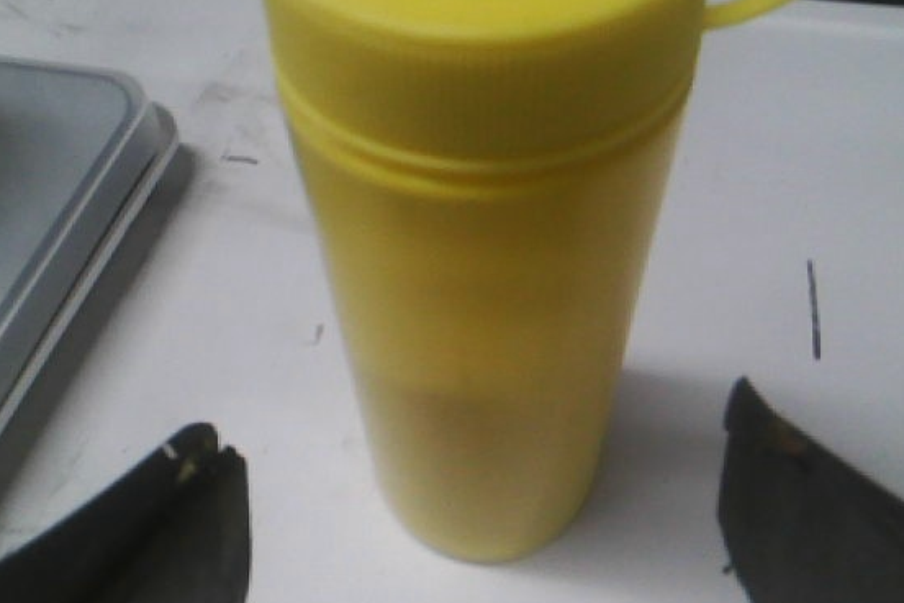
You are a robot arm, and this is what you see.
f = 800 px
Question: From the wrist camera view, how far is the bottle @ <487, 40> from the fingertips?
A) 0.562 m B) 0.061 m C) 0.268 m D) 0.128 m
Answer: B

